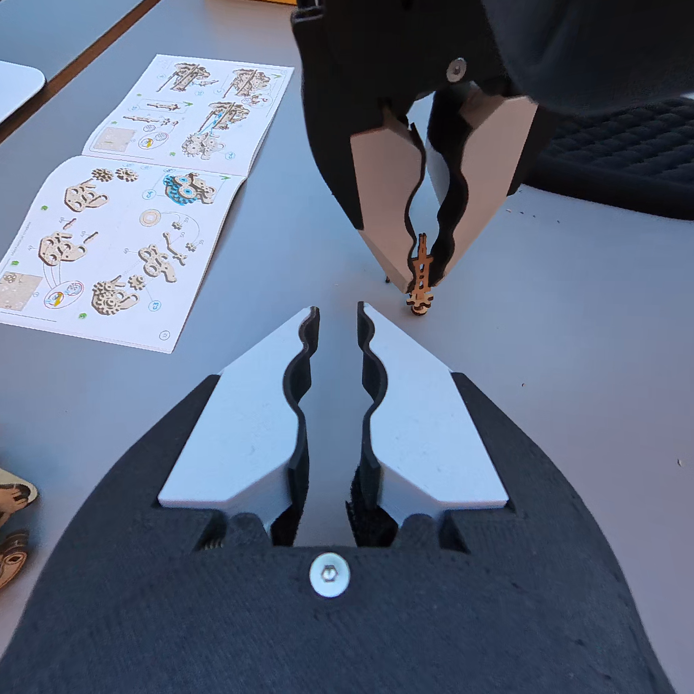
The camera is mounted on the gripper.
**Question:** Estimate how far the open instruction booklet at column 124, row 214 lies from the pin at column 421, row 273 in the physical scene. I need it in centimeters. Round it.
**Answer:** 21

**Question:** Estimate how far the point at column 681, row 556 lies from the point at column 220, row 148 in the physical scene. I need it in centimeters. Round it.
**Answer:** 38

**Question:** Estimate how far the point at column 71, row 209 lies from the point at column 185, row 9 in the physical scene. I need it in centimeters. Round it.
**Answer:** 31

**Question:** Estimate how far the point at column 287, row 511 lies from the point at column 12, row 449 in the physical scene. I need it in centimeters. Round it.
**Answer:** 15

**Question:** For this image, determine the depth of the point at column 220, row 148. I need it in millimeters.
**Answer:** 270

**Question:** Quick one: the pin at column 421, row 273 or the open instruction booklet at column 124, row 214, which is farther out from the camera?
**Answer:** open instruction booklet

